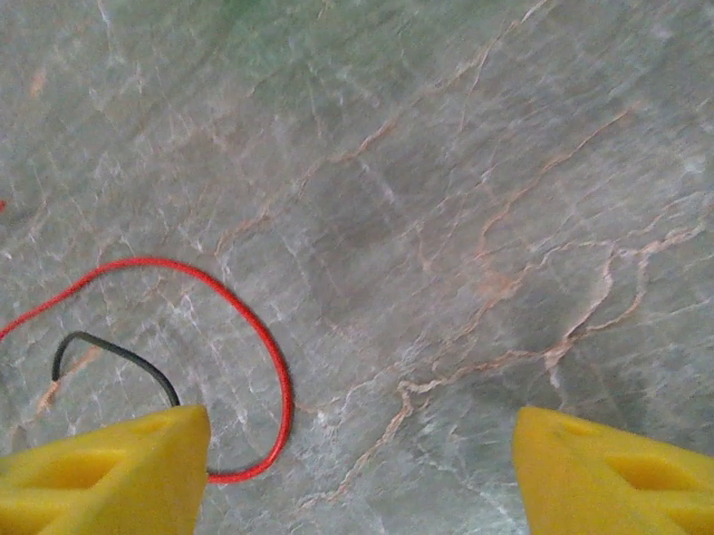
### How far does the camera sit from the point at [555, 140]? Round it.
It's about 14 centimetres away.

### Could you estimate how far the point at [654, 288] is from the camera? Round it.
12 centimetres, roughly.

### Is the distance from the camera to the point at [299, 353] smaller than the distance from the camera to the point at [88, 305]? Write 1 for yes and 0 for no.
1

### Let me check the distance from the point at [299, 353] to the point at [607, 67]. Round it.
About 14 centimetres apart.

